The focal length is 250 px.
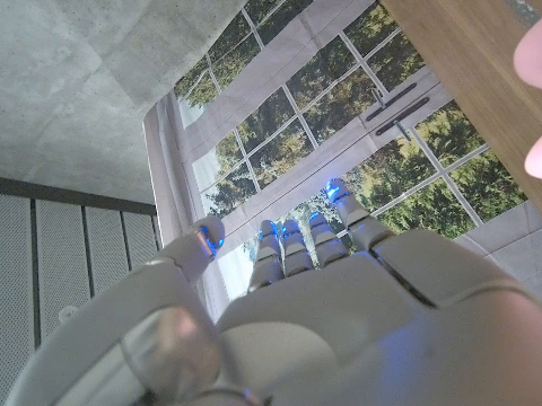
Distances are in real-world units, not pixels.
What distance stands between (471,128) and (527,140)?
14.7cm

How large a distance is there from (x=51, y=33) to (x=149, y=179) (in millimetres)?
811

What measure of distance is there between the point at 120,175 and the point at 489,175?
61.95 inches

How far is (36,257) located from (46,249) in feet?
0.157

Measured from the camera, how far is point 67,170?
128.3cm

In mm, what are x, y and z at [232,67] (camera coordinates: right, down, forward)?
(-127, -422, 878)

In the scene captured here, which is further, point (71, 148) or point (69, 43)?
point (71, 148)

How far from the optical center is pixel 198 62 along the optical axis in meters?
0.985

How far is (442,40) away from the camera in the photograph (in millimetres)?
436

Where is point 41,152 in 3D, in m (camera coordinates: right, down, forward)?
(-0.959, -0.193, 1.150)

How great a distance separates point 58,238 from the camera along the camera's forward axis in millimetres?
1240

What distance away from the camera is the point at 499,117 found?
0.385 meters

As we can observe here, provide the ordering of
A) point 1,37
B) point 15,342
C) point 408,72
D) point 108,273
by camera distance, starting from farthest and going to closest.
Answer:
point 108,273 > point 15,342 > point 1,37 > point 408,72

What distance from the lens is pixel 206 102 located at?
0.915 m

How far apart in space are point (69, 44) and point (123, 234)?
3.027ft

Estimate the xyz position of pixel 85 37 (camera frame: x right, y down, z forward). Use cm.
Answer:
(-58.0, -47.8, 85.8)

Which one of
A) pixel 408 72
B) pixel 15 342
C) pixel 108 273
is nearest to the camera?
pixel 408 72

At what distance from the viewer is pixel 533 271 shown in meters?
0.397

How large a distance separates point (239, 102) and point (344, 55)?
342mm

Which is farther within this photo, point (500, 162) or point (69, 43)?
point (69, 43)

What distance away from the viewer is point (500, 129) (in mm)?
396

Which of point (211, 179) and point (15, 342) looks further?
point (15, 342)

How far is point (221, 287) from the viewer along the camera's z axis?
713 millimetres
